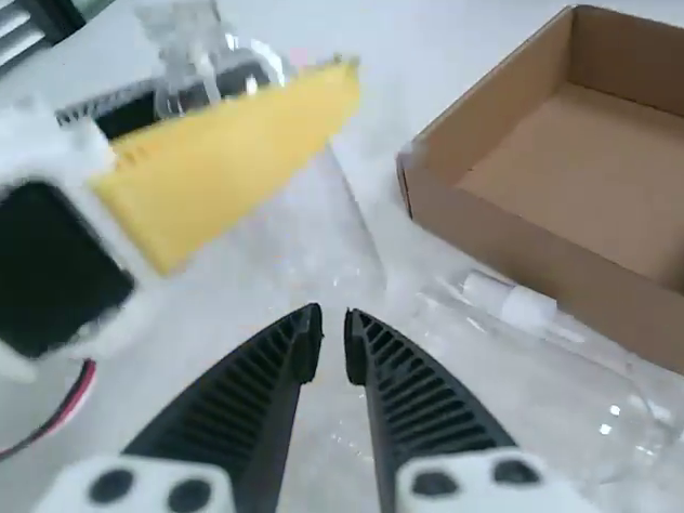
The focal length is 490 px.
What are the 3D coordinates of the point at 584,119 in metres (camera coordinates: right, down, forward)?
(0.160, -0.090, 0.319)

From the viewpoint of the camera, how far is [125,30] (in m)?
0.566

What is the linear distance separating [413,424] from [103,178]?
2.74 inches

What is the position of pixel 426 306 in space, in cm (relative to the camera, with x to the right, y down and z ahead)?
(4.4, 2.6, 25.3)

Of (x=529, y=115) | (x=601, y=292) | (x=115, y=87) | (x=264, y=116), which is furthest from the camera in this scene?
(x=115, y=87)

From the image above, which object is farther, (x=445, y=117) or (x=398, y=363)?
(x=445, y=117)

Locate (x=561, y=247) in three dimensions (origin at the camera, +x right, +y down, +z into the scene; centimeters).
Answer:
(9.4, -0.4, 20.7)

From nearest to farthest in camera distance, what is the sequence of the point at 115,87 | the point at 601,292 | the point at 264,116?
1. the point at 264,116
2. the point at 601,292
3. the point at 115,87

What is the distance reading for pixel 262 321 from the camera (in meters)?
0.273

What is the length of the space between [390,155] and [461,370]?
174mm

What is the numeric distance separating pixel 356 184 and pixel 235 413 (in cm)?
25.2

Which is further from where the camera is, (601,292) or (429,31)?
(429,31)

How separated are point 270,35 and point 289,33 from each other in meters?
0.021

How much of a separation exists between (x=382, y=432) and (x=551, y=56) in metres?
0.307

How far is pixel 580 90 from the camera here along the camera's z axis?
336 millimetres

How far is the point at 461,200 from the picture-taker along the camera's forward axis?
0.793 feet

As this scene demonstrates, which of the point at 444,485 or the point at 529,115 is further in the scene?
the point at 529,115

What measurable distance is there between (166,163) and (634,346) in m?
0.209

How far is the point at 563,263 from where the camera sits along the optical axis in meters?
0.212

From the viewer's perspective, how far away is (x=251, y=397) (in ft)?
0.331

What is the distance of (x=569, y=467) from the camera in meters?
0.192

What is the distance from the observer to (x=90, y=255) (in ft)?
0.281

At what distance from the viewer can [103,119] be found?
0.458 ft
